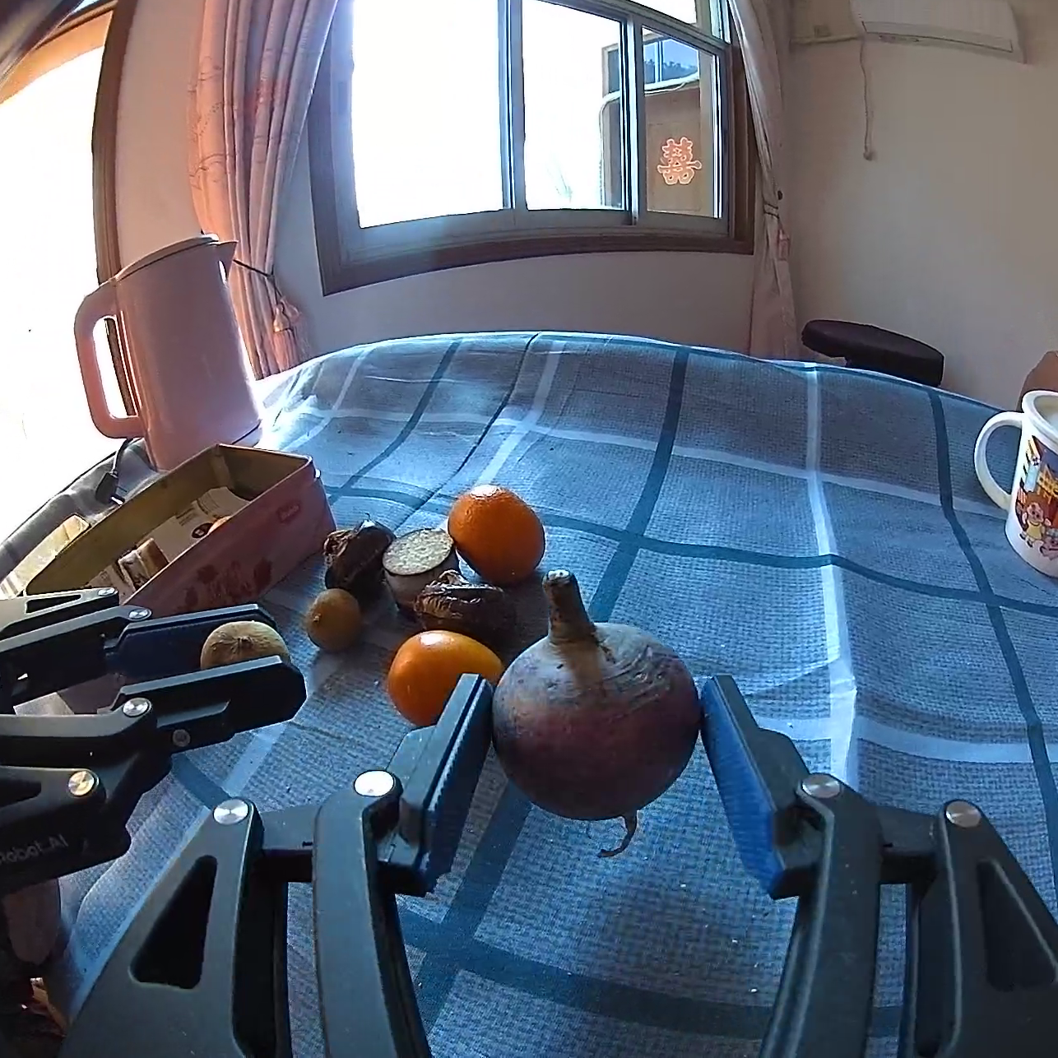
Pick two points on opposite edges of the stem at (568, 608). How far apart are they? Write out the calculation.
True size ≈ 1.6 cm
Opposite edges: (565, 571), (572, 640)
Size in pixels = √((572 - 565)² + (640 - 571)²) = 69 px
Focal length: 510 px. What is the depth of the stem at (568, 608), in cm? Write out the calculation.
Distance = focal length × true size / size in pixels = 510 × 1.6 / 69 = 11.8 cm
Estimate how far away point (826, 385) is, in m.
0.337
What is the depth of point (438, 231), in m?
1.125
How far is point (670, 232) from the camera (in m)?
1.653
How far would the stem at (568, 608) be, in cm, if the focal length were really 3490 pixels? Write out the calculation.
Distance = focal length × true size / size in pixels = 3490 × 1.6 / 69 = 80.9 cm
